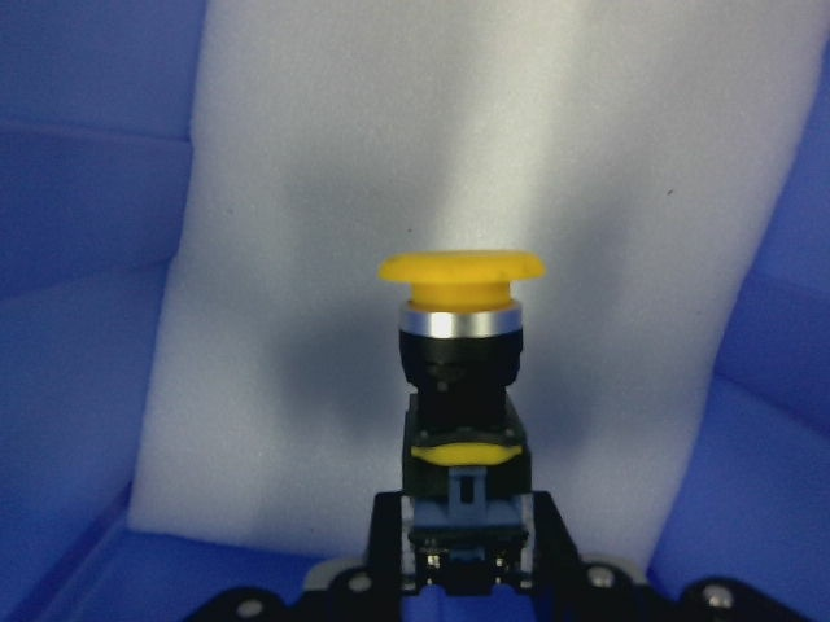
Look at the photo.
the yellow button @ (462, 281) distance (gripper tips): 0.072 m
